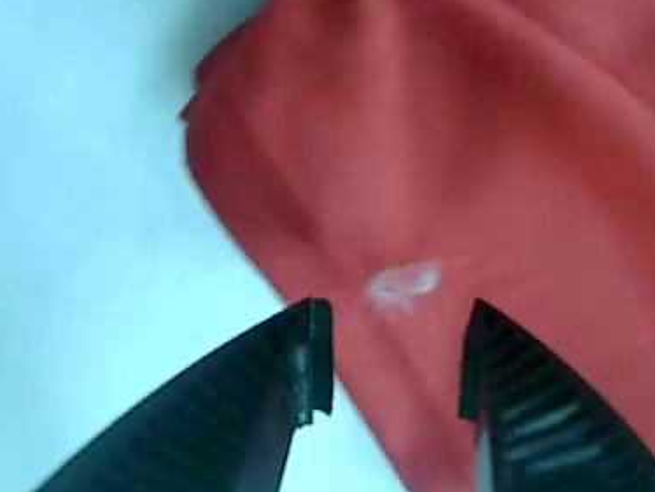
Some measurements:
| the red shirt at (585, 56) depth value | 135 millimeters. |
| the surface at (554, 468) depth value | 92 millimeters. |
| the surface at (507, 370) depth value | 112 millimeters. |
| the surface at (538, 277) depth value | 152 millimeters. |
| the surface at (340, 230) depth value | 149 millimeters. |
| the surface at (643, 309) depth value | 155 millimeters. |
